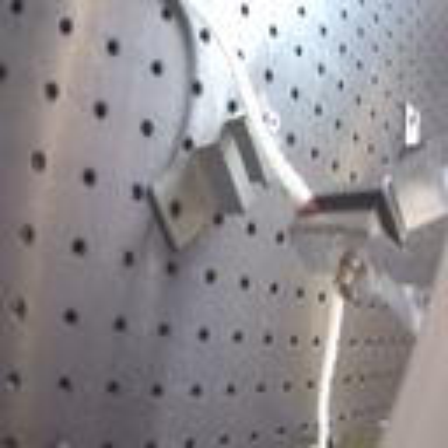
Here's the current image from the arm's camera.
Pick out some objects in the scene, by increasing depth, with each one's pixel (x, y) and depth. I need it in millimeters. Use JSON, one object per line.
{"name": "gray metal bracket", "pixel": [218, 176], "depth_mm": 183}
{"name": "small white bracket", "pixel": [414, 124], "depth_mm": 349}

